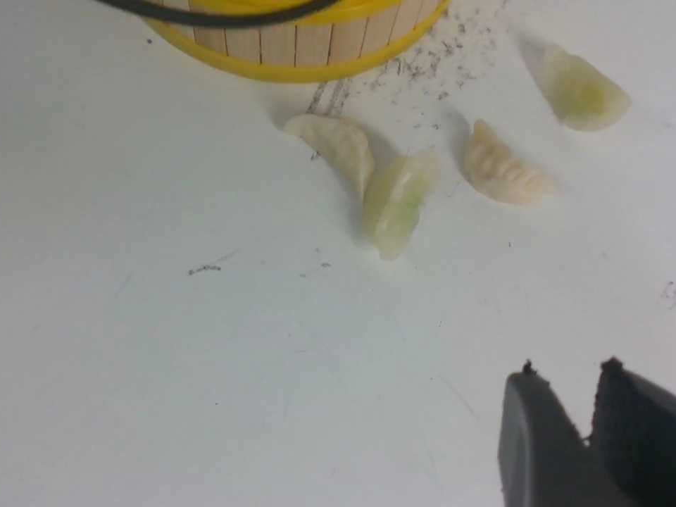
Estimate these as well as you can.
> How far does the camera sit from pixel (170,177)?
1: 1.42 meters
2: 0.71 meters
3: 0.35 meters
3
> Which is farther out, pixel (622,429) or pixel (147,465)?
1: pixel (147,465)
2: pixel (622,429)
1
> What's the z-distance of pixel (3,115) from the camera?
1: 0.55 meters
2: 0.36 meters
2
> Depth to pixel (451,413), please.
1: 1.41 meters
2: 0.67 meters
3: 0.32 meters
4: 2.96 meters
3
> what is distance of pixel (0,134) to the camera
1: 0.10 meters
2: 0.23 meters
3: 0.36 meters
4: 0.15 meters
3
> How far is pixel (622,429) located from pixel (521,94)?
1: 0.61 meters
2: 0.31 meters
2
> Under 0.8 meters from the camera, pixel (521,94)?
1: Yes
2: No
1
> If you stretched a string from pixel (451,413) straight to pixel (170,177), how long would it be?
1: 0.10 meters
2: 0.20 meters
2
